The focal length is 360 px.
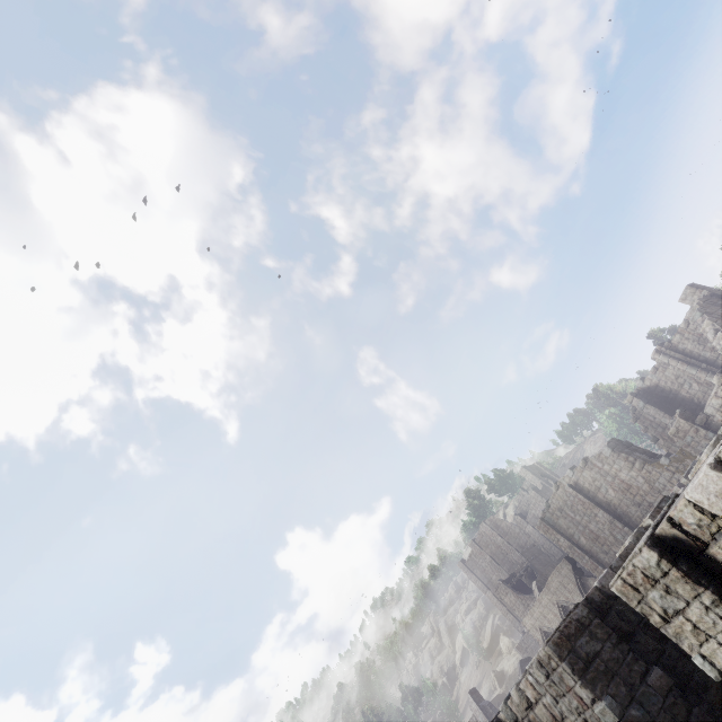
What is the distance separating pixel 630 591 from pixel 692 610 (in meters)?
0.74

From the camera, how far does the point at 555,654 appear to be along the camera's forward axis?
682 cm

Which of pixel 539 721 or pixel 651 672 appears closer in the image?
pixel 651 672

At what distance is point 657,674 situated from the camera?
6570 mm

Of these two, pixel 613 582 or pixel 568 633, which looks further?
pixel 568 633

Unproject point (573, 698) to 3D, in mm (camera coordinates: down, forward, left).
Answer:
(6310, 6742, -3972)

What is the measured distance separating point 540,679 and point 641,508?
23.4 m

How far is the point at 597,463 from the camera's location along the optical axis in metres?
26.2

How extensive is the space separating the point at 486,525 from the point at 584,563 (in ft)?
105

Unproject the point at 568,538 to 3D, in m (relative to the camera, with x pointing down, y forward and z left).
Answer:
(14.70, 29.88, -17.13)

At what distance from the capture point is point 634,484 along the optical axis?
80.4ft

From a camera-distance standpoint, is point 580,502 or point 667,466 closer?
point 667,466

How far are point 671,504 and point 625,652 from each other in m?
3.90

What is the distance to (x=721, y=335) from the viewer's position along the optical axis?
20.3 metres

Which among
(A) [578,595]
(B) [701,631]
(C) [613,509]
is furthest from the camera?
(A) [578,595]

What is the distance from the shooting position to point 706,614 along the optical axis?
4.36 metres

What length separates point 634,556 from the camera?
4.89m

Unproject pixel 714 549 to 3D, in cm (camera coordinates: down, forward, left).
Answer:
(224, 429, -420)

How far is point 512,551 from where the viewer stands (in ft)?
184

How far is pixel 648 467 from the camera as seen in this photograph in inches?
926

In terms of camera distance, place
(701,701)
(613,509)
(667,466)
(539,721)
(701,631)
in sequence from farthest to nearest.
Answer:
1. (613,509)
2. (667,466)
3. (539,721)
4. (701,701)
5. (701,631)

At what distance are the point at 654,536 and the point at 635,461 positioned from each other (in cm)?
2444

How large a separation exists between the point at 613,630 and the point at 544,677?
1710mm
